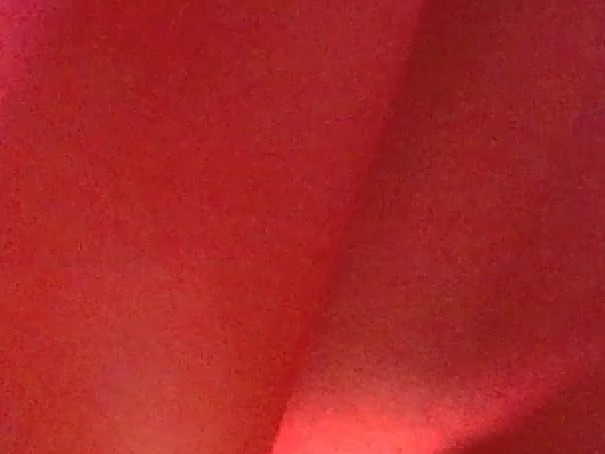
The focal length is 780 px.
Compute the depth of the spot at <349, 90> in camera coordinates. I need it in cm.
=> 6.6 centimetres.
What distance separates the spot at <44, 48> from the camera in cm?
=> 7.2 centimetres.
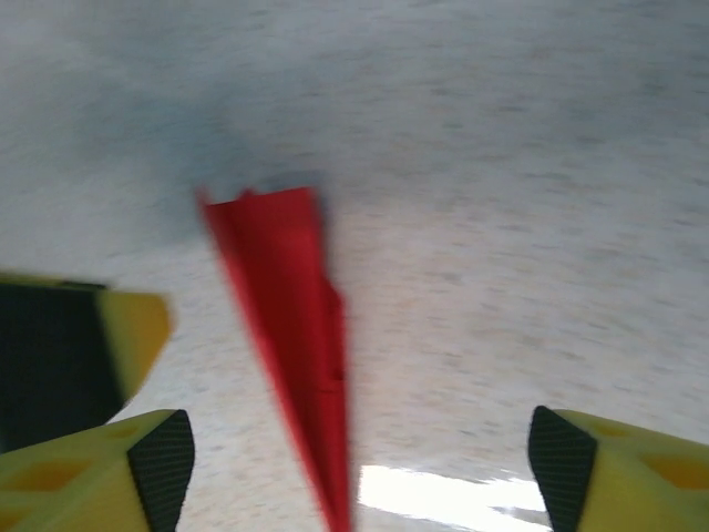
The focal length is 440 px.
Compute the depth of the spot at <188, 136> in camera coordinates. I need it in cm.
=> 28.0 centimetres.
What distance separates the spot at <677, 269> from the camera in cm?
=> 15.3 centimetres.
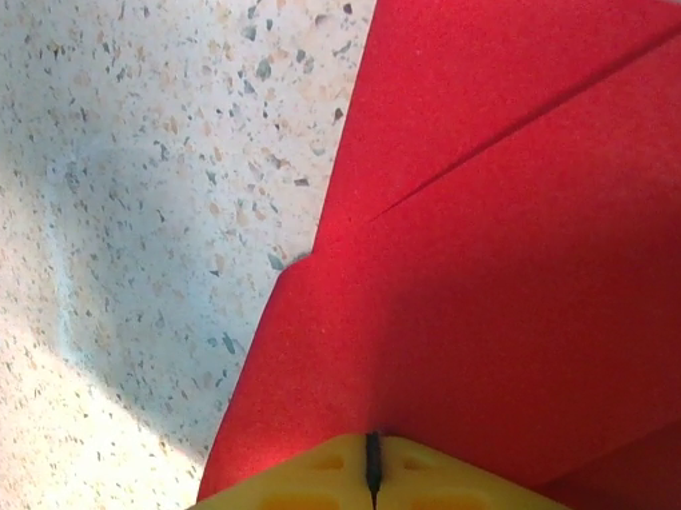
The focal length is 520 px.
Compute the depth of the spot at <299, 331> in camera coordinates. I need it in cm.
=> 9.9 centimetres.
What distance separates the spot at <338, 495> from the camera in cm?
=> 6.8 centimetres.
